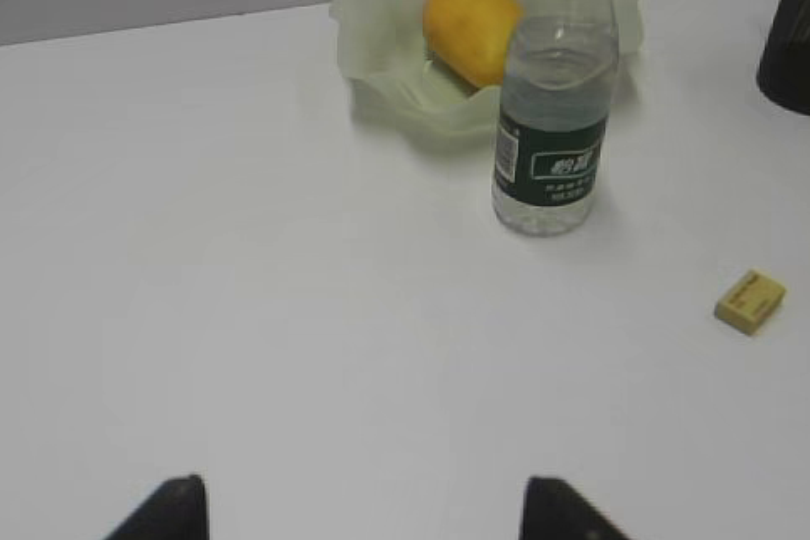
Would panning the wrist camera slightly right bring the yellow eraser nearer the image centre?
Yes.
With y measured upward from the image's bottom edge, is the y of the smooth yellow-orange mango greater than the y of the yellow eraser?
Yes.
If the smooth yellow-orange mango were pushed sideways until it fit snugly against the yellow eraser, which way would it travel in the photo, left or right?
Right.
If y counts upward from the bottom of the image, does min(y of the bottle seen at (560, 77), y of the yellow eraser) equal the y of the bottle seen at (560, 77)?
No.
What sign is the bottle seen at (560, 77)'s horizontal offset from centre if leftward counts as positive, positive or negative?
Negative.
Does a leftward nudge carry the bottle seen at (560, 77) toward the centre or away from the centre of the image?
Toward the centre.
